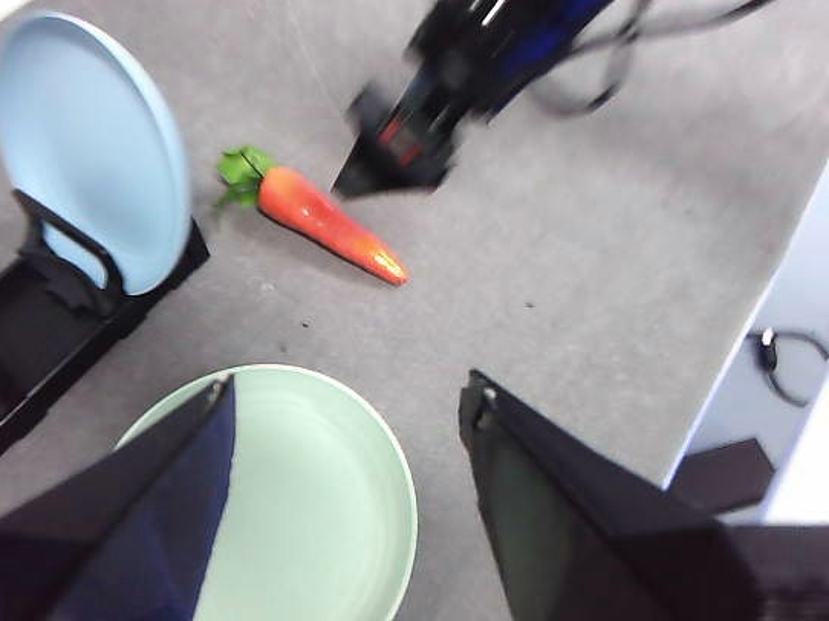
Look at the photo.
If only the right half of the picture were kept, would the carrot be cropped out?
1: yes
2: no
Answer:
1: yes
Which side of the frame should the arm head for if it wants to touch the carrot: left or right?
1: right
2: left
Answer:
2: left
